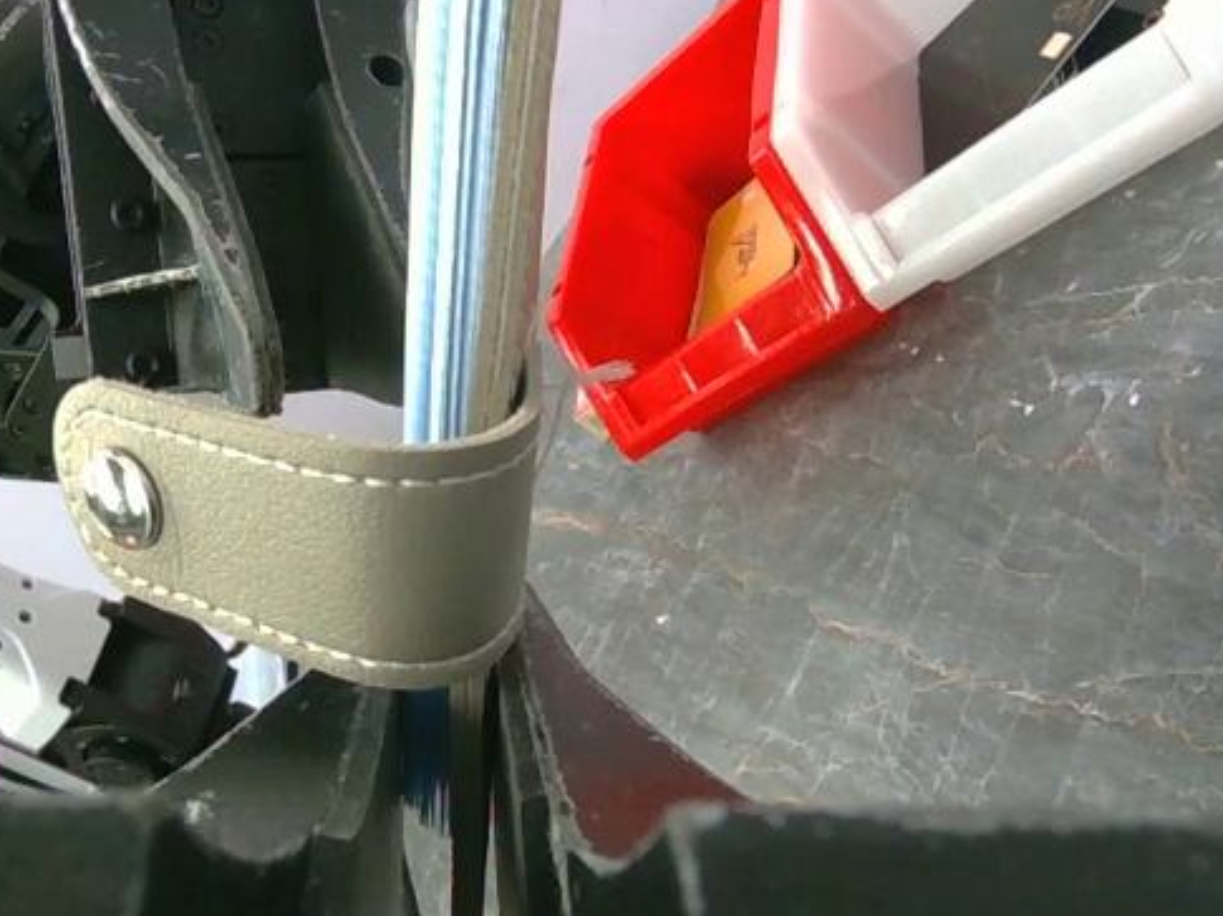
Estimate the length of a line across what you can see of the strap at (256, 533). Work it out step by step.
Physical size ≈ 4.4 cm
Edges: (78, 529), (524, 541)
Apparent size = sqrt((524 - 78)^2 + (541 - 529)^2) = 446 px
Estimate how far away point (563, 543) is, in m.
0.509
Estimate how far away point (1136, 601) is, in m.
0.257
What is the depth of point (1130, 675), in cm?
25.0
